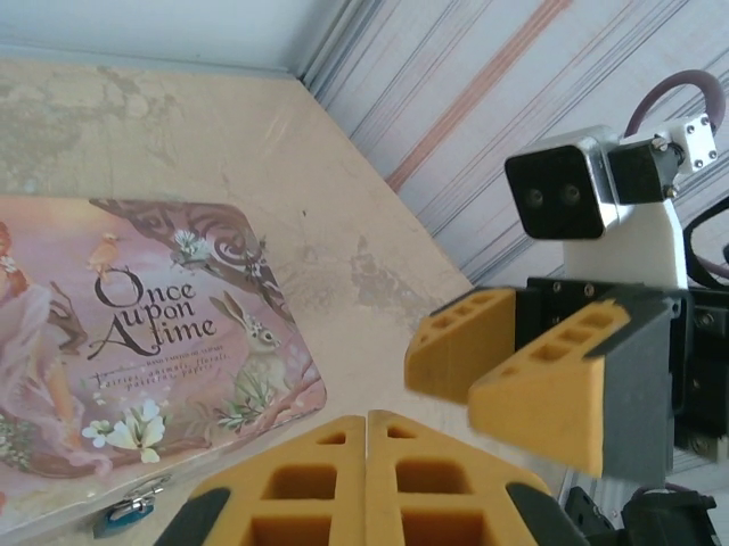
**Question:** How far does the camera sit from the spot at pixel (x=516, y=176), in cm?
**Answer:** 17.8 cm

**Question:** what depth is the padlock at (x=123, y=514) at
Answer in cm.
**Answer:** 23.2 cm

**Question:** Kindly provide the distance between the padlock at (x=123, y=514) and the spot at pixel (x=516, y=176). Answer in cm.
**Answer:** 25.5 cm

**Question:** Guess how far the spot at pixel (x=596, y=280) is from the lens. Answer in cm.
**Answer:** 18.8 cm

**Question:** depth check: the spot at pixel (x=156, y=315) beyond the spot at pixel (x=378, y=104)?
**Answer:** no

**Question:** What is the distance between the camera and the spot at pixel (x=648, y=299), in cm?
**Answer:** 14.6 cm

**Question:** How far is the spot at pixel (x=648, y=299) from the spot at pixel (x=596, y=280), in cm?
**Answer:** 4.3 cm

**Question:** Which is closest to the camera between the spot at pixel (x=475, y=253) and the spot at pixel (x=286, y=325)?
**Answer:** the spot at pixel (x=286, y=325)

